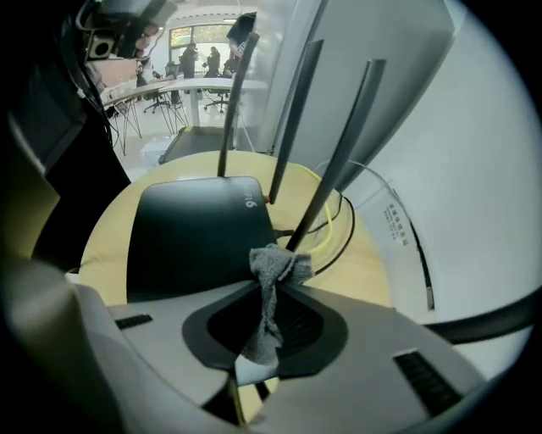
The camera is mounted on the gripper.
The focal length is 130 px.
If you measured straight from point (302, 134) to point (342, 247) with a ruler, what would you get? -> About 33.2 centimetres.
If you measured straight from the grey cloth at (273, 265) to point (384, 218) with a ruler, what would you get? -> About 33.4 centimetres.
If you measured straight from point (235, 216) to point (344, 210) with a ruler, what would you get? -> About 24.9 centimetres.
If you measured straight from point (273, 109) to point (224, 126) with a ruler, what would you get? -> About 20.5 centimetres.
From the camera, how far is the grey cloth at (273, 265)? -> 10.0 centimetres, roughly.
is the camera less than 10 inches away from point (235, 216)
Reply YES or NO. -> YES
